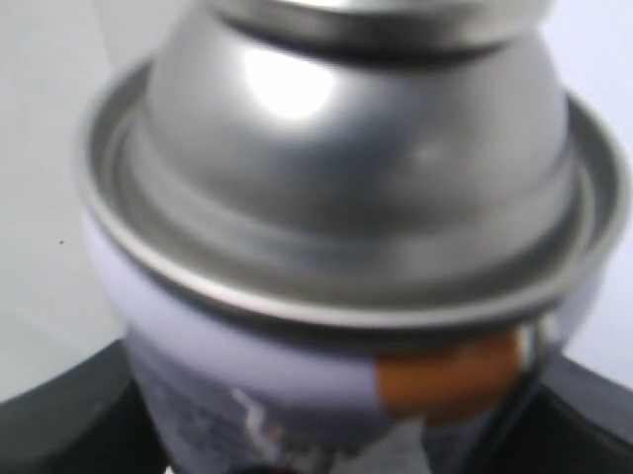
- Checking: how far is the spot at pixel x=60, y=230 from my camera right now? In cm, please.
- Somewhere near 41.7cm.
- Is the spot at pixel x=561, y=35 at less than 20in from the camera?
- Yes
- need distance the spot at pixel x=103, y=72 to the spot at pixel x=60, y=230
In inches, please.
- Close to 5.6in.
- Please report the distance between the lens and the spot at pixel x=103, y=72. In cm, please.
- Somewhere near 36.9cm.
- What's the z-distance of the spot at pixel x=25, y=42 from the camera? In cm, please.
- 32.7cm, roughly.
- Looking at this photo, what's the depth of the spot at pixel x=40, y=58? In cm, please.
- I'd estimate 33.8cm.
